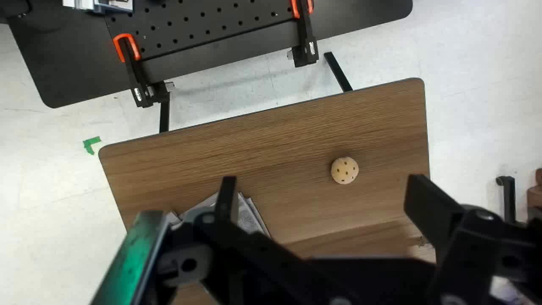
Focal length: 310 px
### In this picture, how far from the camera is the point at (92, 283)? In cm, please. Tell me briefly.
Measured from the camera, the point at (92, 283) is 139.5 cm away.

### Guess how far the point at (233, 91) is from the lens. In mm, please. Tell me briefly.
The distance between the lens and the point at (233, 91) is 1221 mm.

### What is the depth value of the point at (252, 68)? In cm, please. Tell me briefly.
The range from the camera to the point at (252, 68) is 120.0 cm.

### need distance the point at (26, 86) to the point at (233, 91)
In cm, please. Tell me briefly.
As the crow flies, the point at (26, 86) to the point at (233, 91) is 76.4 cm.

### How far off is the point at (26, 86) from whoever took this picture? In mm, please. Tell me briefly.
The point at (26, 86) is at a depth of 1159 mm.

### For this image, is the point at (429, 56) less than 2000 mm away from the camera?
Yes.

